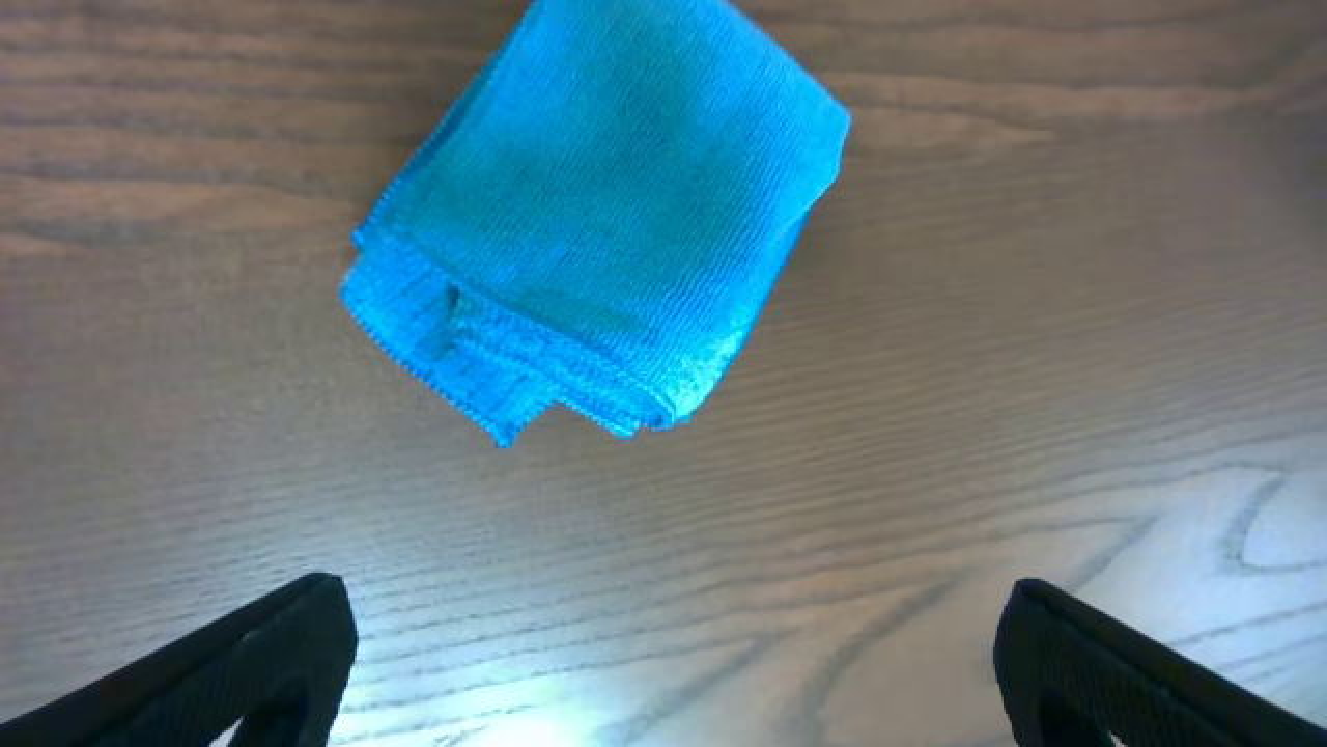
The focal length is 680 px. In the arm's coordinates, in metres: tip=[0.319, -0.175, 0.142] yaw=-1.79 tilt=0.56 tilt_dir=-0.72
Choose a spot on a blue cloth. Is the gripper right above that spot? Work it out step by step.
Blue cloth: pixel (577, 231)
Spot straight below the gripper: (544, 478)
Error right in the picture ≈ 0.002 m
Error up in the picture ≈ 0.077 m
Picture right, in the arm's axes = (cos(yaw), sin(yaw)) = (cos(-1.79), sin(-1.79)) = (-0.217, -0.976)
Picture up, in the arm's axes = (-sin(yaw), cos(yaw)) = (0.976, -0.217)
Move = error right * picture right + error up * picture up = 0.002 * (-0.217, -0.976) + 0.077 * (0.976, -0.217) = (0.075, -0.019) m
Goal = tip + move = (0.319, -0.175) + (0.075, -0.019) = (0.394, -0.194) m
Length of the move = sqrt(0.075^2 + (-0.019)^2) = 0.077 m
Lined up (within 0.02 m)? 0.077 >= 0.02, so no
